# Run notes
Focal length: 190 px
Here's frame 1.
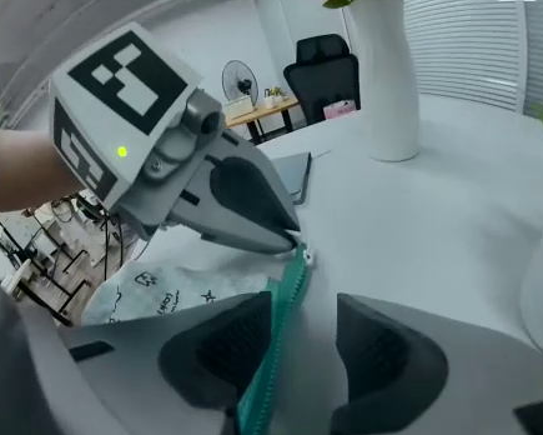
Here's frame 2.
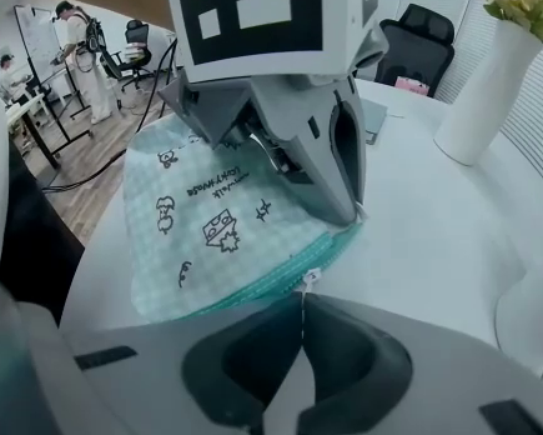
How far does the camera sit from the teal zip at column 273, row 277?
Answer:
0.114 m
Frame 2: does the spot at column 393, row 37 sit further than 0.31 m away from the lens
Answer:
yep
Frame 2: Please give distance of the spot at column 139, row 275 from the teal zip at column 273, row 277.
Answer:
0.095 m
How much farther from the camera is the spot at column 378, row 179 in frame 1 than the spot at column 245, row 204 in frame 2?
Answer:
0.092 m
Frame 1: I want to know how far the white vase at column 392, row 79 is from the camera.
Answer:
0.171 m
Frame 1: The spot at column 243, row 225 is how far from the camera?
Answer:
0.139 m
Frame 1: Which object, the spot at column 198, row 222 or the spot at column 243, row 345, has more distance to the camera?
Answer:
the spot at column 198, row 222
